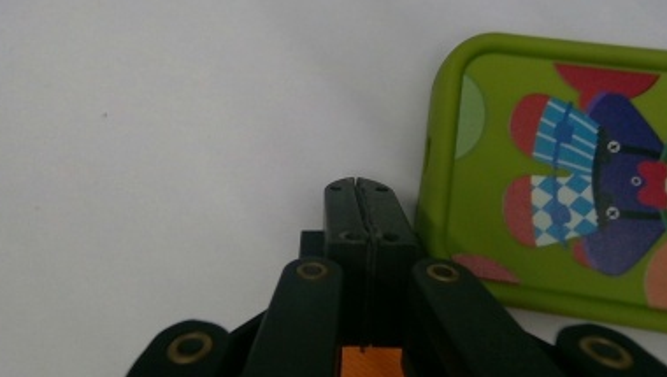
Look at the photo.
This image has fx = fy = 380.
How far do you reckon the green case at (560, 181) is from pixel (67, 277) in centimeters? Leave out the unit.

14.7

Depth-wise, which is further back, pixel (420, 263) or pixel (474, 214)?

pixel (474, 214)

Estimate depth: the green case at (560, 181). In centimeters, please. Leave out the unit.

10.3

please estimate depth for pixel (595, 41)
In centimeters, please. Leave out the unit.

12.0

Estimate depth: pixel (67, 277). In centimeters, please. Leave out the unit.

11.6

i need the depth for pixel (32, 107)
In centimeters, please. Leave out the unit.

12.7

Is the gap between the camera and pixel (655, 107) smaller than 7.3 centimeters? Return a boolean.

False

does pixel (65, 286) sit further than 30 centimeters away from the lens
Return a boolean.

False

